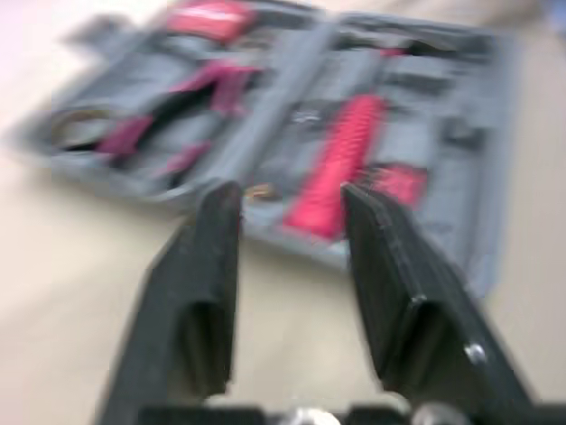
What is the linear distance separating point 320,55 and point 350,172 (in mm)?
112

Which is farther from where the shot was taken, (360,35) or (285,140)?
(360,35)

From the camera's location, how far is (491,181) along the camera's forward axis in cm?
16.9

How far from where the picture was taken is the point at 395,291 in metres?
0.060

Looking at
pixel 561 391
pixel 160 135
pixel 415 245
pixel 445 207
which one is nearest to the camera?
pixel 415 245

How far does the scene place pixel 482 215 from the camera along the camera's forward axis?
0.159 meters

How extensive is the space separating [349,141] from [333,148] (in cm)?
1.0

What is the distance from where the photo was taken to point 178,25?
0.259 metres

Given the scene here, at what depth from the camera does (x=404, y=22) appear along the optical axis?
0.804ft

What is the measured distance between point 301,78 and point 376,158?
0.261 feet

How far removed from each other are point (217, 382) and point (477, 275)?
0.115 m

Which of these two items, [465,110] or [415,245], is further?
[465,110]

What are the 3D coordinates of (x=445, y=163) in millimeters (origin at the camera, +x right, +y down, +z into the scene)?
(84, -25, 180)

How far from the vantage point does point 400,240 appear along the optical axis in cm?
6.6

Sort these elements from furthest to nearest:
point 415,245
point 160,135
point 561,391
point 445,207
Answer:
point 160,135
point 445,207
point 561,391
point 415,245

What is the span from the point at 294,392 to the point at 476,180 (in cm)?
12.8

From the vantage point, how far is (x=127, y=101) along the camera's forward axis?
0.232 meters

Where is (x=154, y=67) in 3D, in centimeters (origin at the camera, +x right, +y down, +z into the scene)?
(-9.3, -10.6, 25.2)

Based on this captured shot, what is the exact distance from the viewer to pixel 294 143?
0.636 ft

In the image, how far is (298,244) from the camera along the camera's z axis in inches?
5.83

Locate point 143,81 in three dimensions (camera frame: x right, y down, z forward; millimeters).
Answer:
(-98, -92, 244)

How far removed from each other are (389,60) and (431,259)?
0.662ft

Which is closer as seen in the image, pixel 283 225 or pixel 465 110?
pixel 283 225
